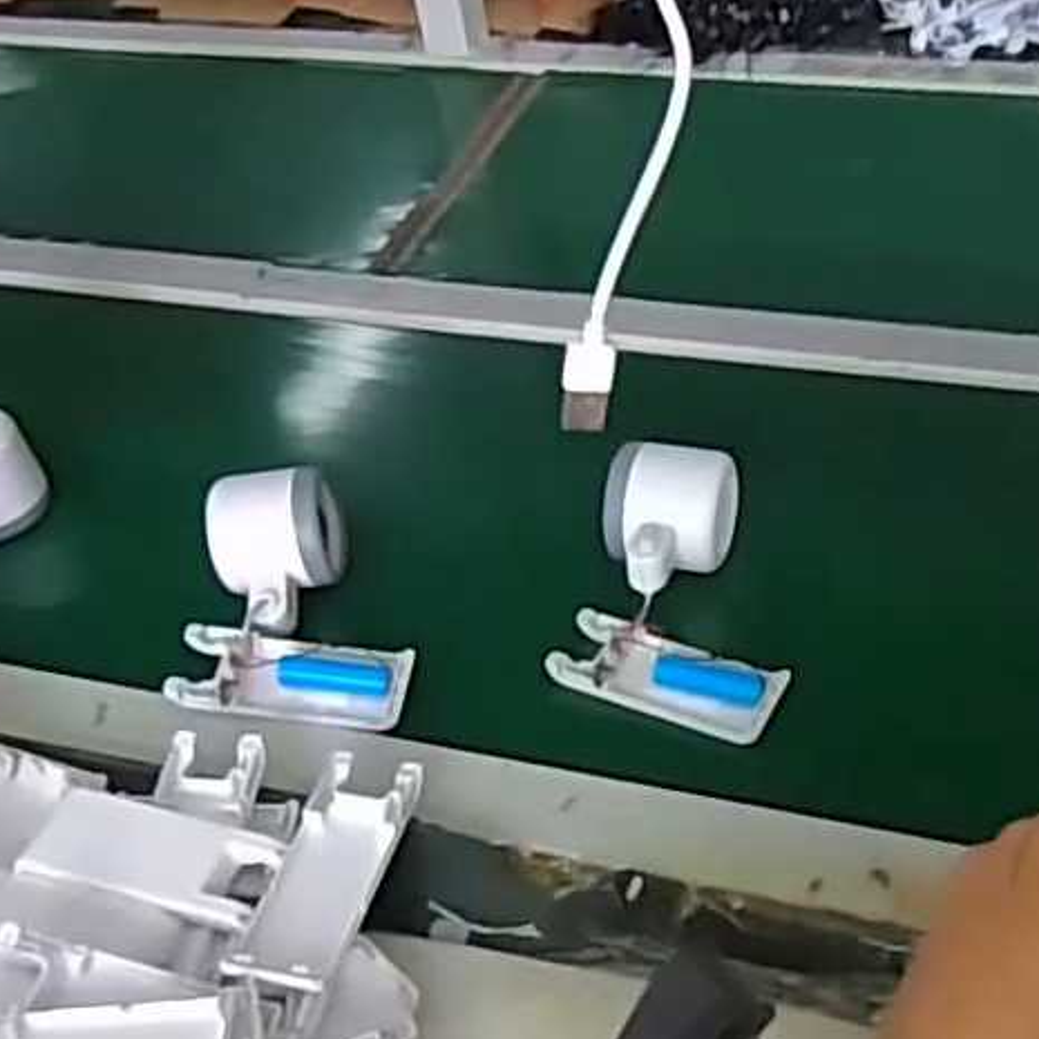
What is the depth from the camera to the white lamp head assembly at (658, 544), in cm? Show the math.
Edges: (732, 456), (645, 717)
Real size across the line of sight ≈ 12.7 cm
Size in pixels = √((732 - 645)² + (717 - 456)²) = 275 px
Focal length ≈ 1290 px
Depth = focal length × real size / size in pixels = 1290 × 12.7 / 275 = 59.6 cm
